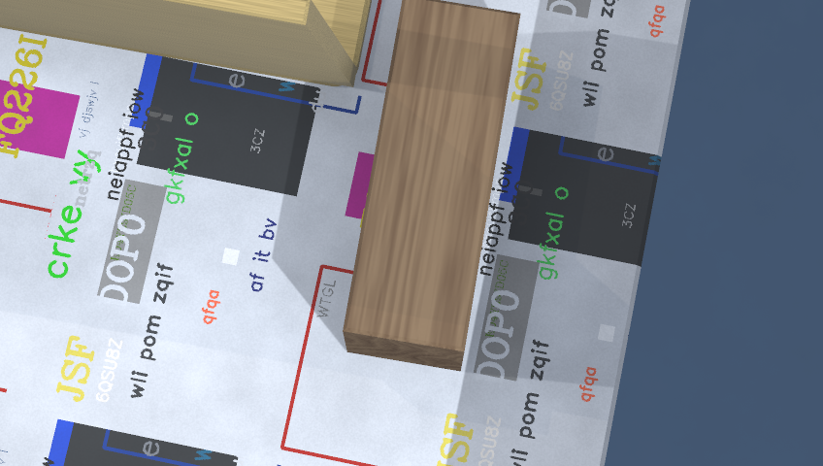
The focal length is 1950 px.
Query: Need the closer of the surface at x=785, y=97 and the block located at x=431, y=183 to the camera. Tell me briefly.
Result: Closer: the block located at x=431, y=183
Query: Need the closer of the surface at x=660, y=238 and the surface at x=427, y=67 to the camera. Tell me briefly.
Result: Closer: the surface at x=427, y=67
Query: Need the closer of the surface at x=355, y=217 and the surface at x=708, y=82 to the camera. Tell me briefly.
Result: Closer: the surface at x=355, y=217
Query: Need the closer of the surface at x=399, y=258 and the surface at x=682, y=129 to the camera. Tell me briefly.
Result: Closer: the surface at x=399, y=258
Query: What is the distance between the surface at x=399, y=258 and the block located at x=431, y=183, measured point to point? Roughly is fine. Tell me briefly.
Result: It's about 31 mm.
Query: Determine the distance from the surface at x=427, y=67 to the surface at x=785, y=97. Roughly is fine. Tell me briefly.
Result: Roughly 833 mm in a straight line.
